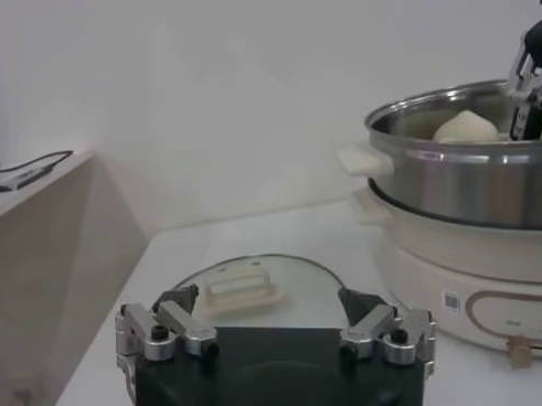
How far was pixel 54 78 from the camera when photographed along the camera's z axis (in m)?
0.66

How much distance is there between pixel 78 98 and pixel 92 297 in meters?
0.46

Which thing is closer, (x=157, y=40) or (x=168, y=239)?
(x=157, y=40)

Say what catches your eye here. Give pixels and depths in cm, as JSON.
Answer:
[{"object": "cover", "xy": [312, 285], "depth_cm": 51.6}, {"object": "steamer", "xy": [486, 182], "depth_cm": 29.8}]

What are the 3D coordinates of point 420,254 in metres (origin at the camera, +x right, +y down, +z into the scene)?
(0.155, 0.054, 0.384)

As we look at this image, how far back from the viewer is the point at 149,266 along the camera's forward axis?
64.7 cm

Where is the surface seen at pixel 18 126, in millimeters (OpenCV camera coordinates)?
(-498, -151, 688)

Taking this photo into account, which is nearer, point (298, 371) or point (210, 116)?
point (298, 371)

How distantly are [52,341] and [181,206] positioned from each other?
1.709 ft

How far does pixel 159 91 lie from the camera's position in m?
0.67

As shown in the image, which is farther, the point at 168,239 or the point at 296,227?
the point at 168,239

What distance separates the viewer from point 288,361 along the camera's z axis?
0.14m

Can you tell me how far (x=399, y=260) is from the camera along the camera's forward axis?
418 mm

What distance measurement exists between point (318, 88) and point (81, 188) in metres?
0.52

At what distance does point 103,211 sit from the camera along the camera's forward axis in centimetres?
76.2

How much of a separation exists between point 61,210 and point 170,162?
268 millimetres

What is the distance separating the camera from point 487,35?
24.76 inches

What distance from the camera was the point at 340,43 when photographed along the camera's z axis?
0.64m
